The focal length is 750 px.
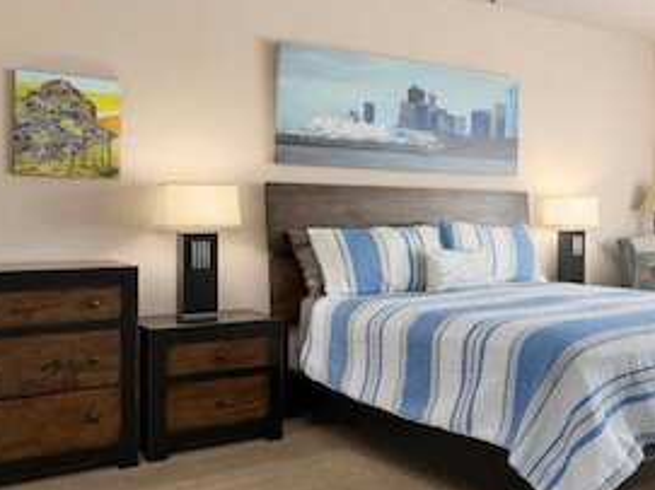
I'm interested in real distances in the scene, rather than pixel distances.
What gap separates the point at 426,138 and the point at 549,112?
128 centimetres

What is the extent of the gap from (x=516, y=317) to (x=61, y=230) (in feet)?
7.67

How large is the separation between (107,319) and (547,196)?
349cm

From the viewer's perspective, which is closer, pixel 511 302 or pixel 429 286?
pixel 511 302

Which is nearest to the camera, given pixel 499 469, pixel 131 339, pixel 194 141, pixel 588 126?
pixel 499 469

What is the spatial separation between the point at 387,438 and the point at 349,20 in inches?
105

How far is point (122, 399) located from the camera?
365cm

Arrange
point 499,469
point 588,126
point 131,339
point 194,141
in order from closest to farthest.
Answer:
point 499,469 < point 131,339 < point 194,141 < point 588,126

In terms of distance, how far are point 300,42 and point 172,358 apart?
6.83 feet

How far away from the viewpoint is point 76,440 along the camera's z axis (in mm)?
3552

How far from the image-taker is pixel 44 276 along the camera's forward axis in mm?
3462

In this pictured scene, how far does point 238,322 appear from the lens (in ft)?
13.0

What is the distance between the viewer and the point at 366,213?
4.80 m

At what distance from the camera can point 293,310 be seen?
459 cm

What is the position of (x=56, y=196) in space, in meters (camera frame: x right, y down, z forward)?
(-1.35, -0.25, 3.99)

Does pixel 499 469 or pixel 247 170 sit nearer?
pixel 499 469

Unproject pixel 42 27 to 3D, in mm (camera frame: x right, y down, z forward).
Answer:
(-1412, -1098, 3926)

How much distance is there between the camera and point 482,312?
11.0 ft

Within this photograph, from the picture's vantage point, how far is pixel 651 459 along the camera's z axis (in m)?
2.63

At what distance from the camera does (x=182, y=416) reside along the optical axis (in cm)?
381

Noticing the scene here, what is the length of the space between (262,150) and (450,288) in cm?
140

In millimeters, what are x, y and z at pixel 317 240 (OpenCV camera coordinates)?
(-40, -32, 4381)

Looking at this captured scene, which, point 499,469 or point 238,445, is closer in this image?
point 499,469
